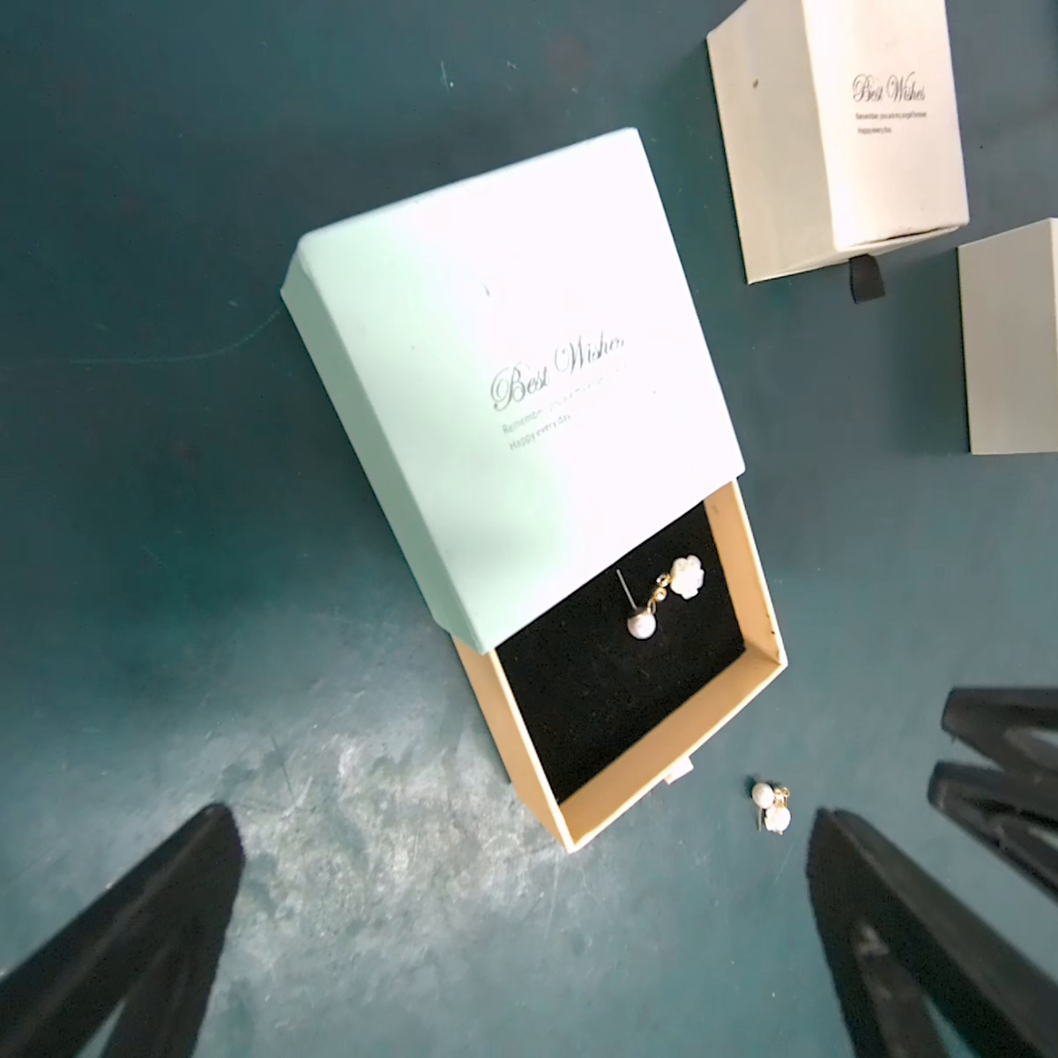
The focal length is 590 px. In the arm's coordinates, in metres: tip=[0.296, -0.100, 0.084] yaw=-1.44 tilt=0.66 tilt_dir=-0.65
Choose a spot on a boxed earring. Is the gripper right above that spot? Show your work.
Boxed earring: at (659, 595)
Going straight down, the gripper lands at: (400, 712)
Error right in the picture ≈ 0.076 m
Error up in the picture ≈ 0.026 m
Picture right, in the arm's axes = (cos(yaw), sin(yaw)) = (cos(-1.44), sin(-1.44)) = (0.130, -0.991)
Picture up, in the arm's axes = (-sin(yaw), cos(yaw)) = (0.991, 0.130)
Move = error right × picture right + error up × picture up = 0.076 × (0.130, -0.991) + 0.026 × (0.991, 0.130) = (0.036, -0.072) m
Target = tip + move = (0.296, -0.100) + (0.036, -0.072) = (0.332, -0.172) m
Distance to move = √(0.036² + (-0.072)²) = 0.080 m
Lined up (within 0.02 m)? 0.080 ≥ 0.02, so no
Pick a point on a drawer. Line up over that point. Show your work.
Drawer: at (665, 743)
Going straight down, the gripper lands at: (400, 712)
Error right in the picture ≈ 0.075 m
Error up in the picture ≈ -0.015 m
Picture right, in the arm's axes = (cos(yaw), sin(yaw)) = (cos(-1.44), sin(-1.44)) = (0.130, -0.991)
Picture up, in the arm's axes = (-sin(yaw), cos(yaw)) = (0.991, 0.130)
Move = error right × picture right + error up × picture up = 0.075 × (0.130, -0.991) + (-0.015) × (0.991, 0.130) = (-0.005, -0.076) m
Target = tip + move = (0.296, -0.100) + (-0.005, -0.076) = (0.291, -0.176) m
Distance to move = √((-0.005)² + (-0.076)²) = 0.076 m
Lined up before the move (within 0.02 m)? 0.076 ≥ 0.02, so no
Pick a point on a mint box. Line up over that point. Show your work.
Mint box: at (505, 367)
Going straight down, the gripper lands at: (400, 712)
Error right in the picture ≈ 0.013 m
Error up in the picture ≈ 0.080 m
Picture right, in the arm's axes = (cos(yaw), sin(yaw)) = (cos(-1.44), sin(-1.44)) = (0.130, -0.991)
Picture up, in the arm's axes = (-sin(yaw), cos(yaw)) = (0.991, 0.130)
Move = error right × picture right + error up × picture up = 0.013 × (0.130, -0.991) + 0.080 × (0.991, 0.130) = (0.081, -0.002) m
Target = tip + move = (0.296, -0.100) + (0.081, -0.002) = (0.377, -0.102) m
Distance to move = √(0.081² + (-0.002)²) = 0.081 m
Lined up before the move (within 0.02 m)? 0.081 ≥ 0.02, so no
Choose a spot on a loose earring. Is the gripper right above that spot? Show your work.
Loose earring: at (771, 808)
Going straight down, the gripper lands at: (400, 712)
Error right in the picture ≈ 0.141 m
Error up in the picture ≈ -0.056 m
Picture right, in the arm's axes = (cos(yaw), sin(yaw)) = (cos(-1.44), sin(-1.44)) = (0.130, -0.991)
Picture up, in the arm's axes = (-sin(yaw), cos(yaw)) = (0.991, 0.130)
Move = error right × picture right + error up × picture up = 0.141 × (0.130, -0.991) + (-0.056) × (0.991, 0.130) = (-0.037, -0.147) m
Target = tip + move = (0.296, -0.100) + (-0.037, -0.147) = (0.259, -0.247) m
Distance to move = √((-0.037)² + (-0.147)²) = 0.152 m
Lined up (within 0.02 m)? 0.152 ≥ 0.02, so no
